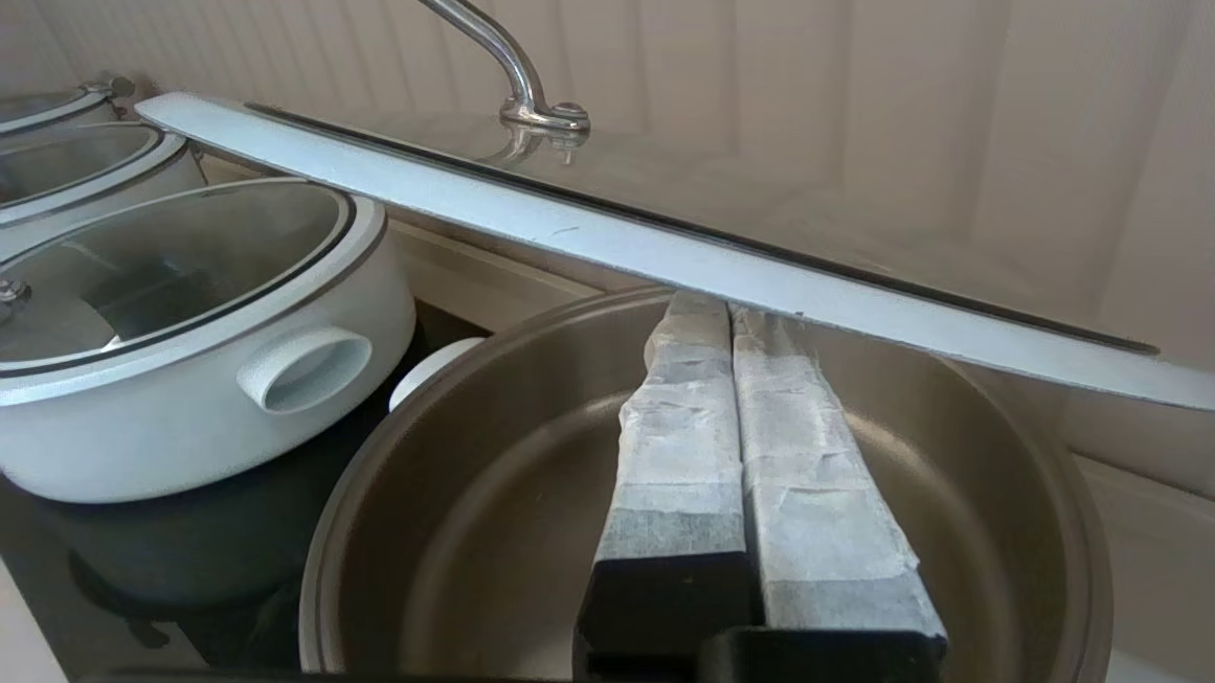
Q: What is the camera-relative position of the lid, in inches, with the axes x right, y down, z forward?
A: (-19.0, -1.7, 23.9)
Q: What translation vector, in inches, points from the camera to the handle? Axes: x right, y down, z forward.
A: (-10.0, 1.1, 18.7)
